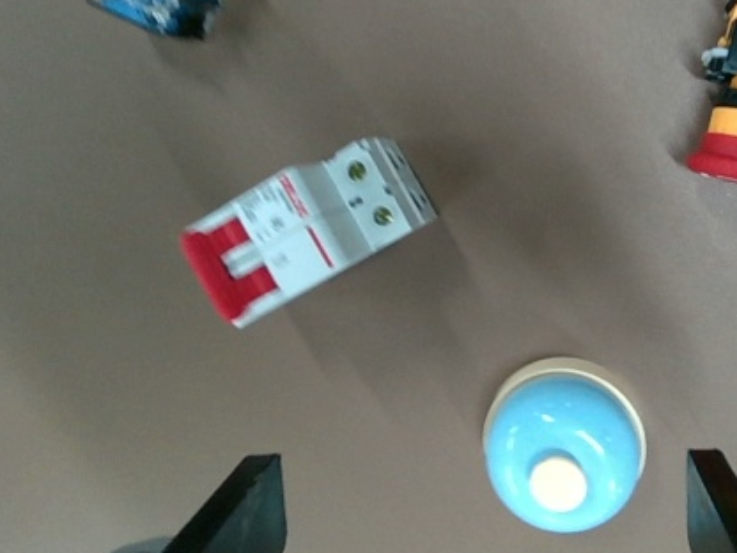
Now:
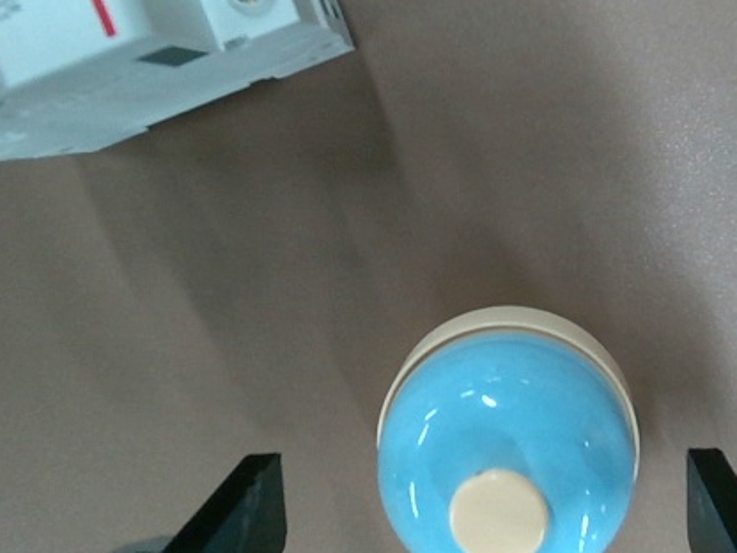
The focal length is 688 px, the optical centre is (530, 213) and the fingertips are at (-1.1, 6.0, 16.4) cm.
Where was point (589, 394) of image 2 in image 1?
[604, 408]
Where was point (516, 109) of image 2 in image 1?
[539, 238]
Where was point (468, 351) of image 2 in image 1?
[531, 390]
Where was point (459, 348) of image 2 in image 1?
[526, 388]
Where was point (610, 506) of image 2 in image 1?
[626, 472]
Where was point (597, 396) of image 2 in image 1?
[610, 408]
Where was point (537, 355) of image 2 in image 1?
[572, 388]
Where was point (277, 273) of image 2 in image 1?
[409, 354]
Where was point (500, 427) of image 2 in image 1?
[554, 433]
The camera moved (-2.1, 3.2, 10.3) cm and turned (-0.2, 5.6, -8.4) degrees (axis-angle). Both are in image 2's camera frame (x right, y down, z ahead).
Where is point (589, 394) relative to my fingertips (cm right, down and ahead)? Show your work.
Same point in image 1: (604, 408)
Lens distortion: small
Without the rotation = (604, 408) rotated by (0.2, -5.6, 8.4) degrees = (508, 408)
Shift in x = 508 - 589 = -81 px
Pixels from centre = 508 - 530 = -22 px
Depth = (focal length * move right - pixels from centre * move ahead) / shift = (688 * (-2.1) - (-22) * 10.3) / (-81) = (-1444.8 - (-226.6)) / (-81) = -1218.2 / (-81) = 15.0 cm
Right of the camera = (x - centre x) * depth / focal length = (589 - 530) * 15.0 / 688 = 1.3 cm
Down from the camera = (y - centre y) * depth / focal length = (394 - 213) * 15.0 / 688 = 3.9 cm
From the fingertips = (right, down, depth) - fingertips = (1.3, 3.9, 15.0) - (-1.1, 6.0, 16.4) = (2.4, -2.1, -1.4) cm
Between the fingers? no
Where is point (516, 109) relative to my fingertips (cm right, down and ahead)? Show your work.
Same point in image 1: (539, 238)
Lens distortion: small
Without the rotation = (539, 238) rotated by (0.2, -5.6, 8.4) degrees = (468, 232)
Shift in y = 232 - 109 = 123 px
Pixels from centre = 232 - 213 = 19 px
Depth = (focal length * move down - pixels from centre * move ahead) / shift = (688 * 3.2 - 19 * 10.3) / 123 = (2201.6 - 195.7) / 123 = 2005.9 / 123 = 16.3 cm
Right of the camera = (x - centre x) * depth / focal length = (516 - 530) * 16.3 / 688 = -0.3 cm
Down from the camera = (y - centre y) * depth / focal length = (109 - 213) * 16.3 / 688 = -2.5 cm
From the fingertips = (right, down, depth) - fingertips = (-0.3, -2.5, 16.3) - (-1.1, 6.0, 16.4) = (0.8, -8.5, -0.1) cm
Between the fingers? no
